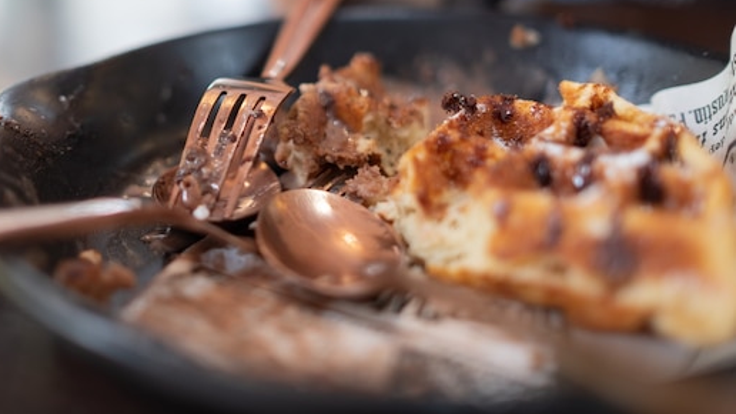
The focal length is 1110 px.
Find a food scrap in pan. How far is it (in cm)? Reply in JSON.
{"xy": [348, 123], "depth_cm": 38.4}
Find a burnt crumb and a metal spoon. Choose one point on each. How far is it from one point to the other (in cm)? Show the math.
Burnt crumb: pixel (93, 276), depth ≈ 29.0 cm
Metal spoon: pixel (350, 251), depth ≈ 31.1 cm
Gap across the image ≈ 6.8 cm
Depth gap = 31.1 - 29.0 = 2.1 cm
Total distance = √(gap across the image² + depth gap²) = √(6.8² + 2.1²) = 7.1 cm
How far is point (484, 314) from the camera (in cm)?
28.2
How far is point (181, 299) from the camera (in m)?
0.292
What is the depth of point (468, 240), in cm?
30.3
